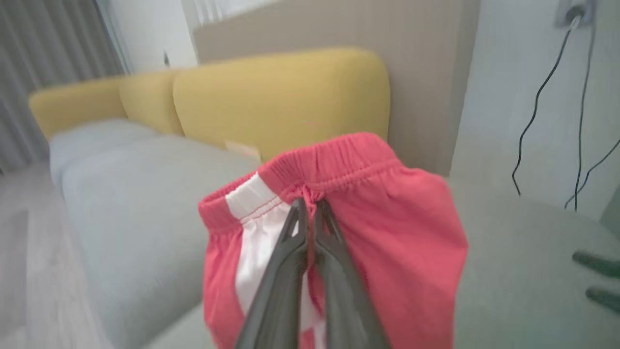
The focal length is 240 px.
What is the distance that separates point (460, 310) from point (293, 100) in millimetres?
626

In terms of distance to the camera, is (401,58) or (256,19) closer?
(401,58)

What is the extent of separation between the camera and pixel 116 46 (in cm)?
253.7

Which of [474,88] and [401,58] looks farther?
[474,88]

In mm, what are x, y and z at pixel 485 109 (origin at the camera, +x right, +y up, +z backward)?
(659, 286, -870)

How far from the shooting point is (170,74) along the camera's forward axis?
4.370 feet

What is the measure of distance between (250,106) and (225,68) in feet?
0.840

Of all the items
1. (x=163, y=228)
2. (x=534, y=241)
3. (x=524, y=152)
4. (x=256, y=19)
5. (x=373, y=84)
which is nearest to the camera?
(x=534, y=241)

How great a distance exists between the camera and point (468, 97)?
2.925 feet

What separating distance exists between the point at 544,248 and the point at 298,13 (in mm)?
1053

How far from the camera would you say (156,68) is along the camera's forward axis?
2046 mm

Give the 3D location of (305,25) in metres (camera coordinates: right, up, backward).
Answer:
(-0.016, 0.633, -0.927)

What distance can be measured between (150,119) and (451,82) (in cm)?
180.5

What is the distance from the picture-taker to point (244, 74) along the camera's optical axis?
2.782 ft

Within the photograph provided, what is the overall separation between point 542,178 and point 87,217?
4.904 ft

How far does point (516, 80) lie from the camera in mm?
779

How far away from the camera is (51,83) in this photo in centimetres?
230.9

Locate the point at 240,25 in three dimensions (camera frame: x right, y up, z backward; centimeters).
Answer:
(-34.5, 79.8, -116.5)

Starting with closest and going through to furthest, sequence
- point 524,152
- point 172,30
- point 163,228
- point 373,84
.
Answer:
1. point 163,228
2. point 373,84
3. point 524,152
4. point 172,30

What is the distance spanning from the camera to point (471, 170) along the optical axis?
992 millimetres

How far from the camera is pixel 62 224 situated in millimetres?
1261

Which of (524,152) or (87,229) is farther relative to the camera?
(524,152)

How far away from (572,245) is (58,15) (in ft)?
12.962
